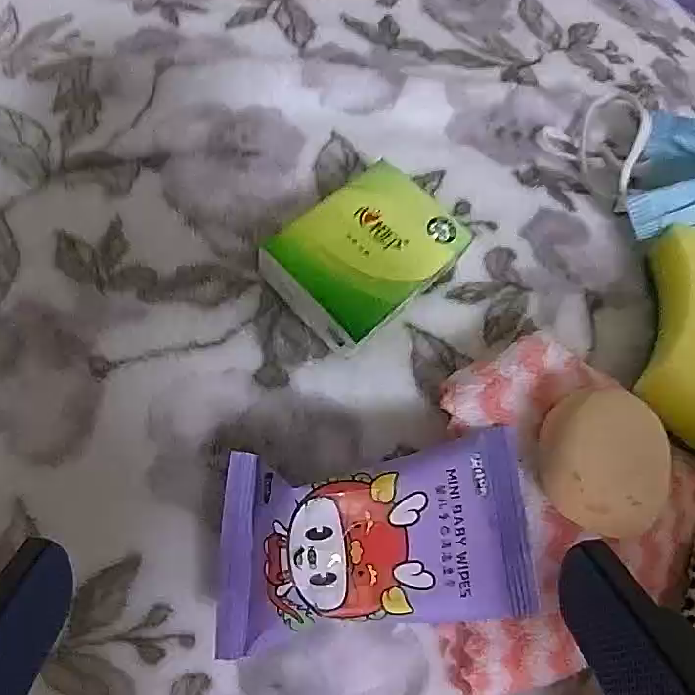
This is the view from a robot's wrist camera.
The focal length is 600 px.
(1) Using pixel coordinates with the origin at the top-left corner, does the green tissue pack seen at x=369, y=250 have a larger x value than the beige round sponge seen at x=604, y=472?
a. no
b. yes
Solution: a
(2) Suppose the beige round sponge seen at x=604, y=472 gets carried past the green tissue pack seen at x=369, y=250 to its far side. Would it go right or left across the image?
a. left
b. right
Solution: a
